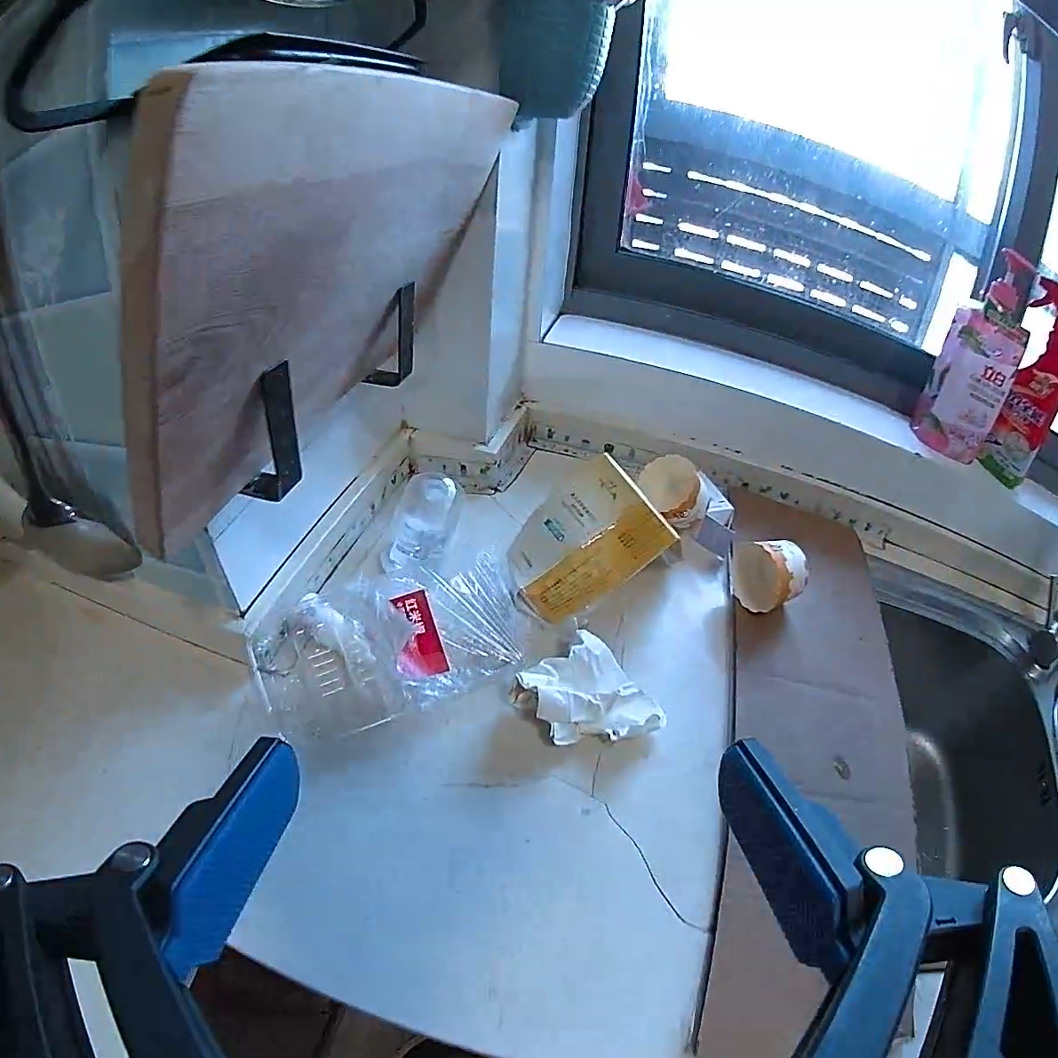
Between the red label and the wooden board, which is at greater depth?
red label
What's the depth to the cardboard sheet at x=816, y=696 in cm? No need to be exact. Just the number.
37
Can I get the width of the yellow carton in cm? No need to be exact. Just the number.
12
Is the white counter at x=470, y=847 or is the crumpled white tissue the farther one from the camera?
crumpled white tissue
